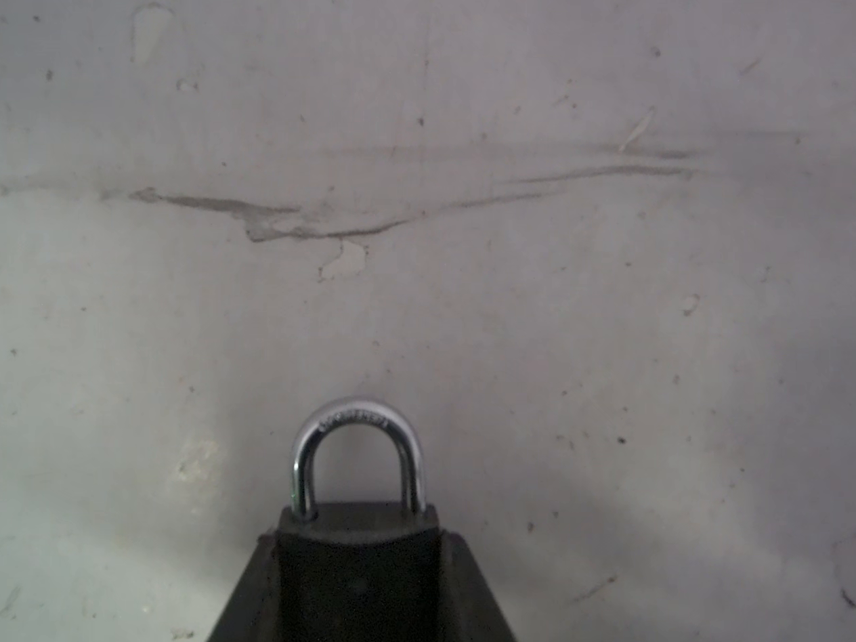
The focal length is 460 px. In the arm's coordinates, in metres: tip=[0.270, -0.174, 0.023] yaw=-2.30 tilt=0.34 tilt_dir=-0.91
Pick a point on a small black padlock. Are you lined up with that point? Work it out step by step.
Small black padlock: at (359, 598)
Where the gripper would land: (360, 570)
Error right in the image ~ -0.001 m
Error up in the image ~ 0.002 m
Image right, in the arm's axes = (cos(yaw), sin(yaw)) = (cos(-2.30), sin(-2.30)) = (-0.666, -0.746)
Image up, in the arm's axes = (-sin(yaw), cos(yaw)) = (0.746, -0.666)
Move = error right * image right + error up * image up = -0.001 * (-0.666, -0.746) + 0.002 * (0.746, -0.666) = (0.002, -0.001) m
Goal = tip + move = (0.270, -0.174) + (0.002, -0.001) = (0.272, -0.175) m
Distance to move = sqrt(0.002**2 + (-0.001)**2) = 0.002 m
Lined up (within 0.02 m)? 0.002 < 0.02, so yes
